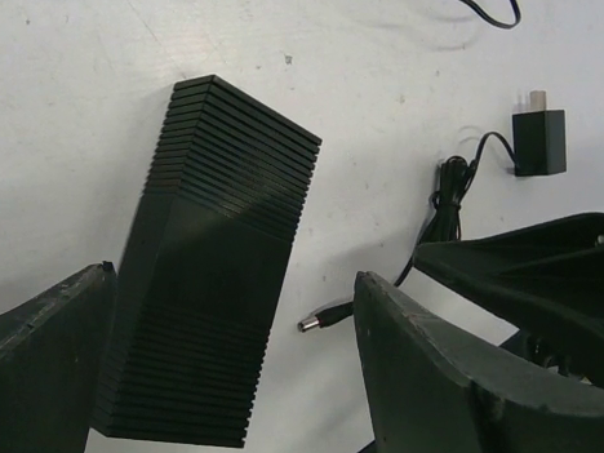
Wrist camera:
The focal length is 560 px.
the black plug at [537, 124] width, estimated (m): 0.038
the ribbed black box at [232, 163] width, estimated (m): 0.067
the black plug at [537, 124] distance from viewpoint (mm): 412
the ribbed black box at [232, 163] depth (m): 0.224
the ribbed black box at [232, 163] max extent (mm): 137
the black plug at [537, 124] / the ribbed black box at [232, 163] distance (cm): 29.3
